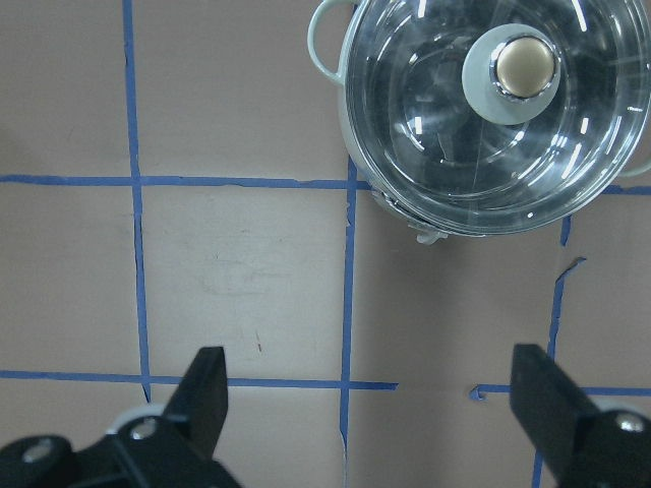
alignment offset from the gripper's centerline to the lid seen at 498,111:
9.9 centimetres right, 9.2 centimetres up
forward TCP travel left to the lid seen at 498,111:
19.9 centimetres
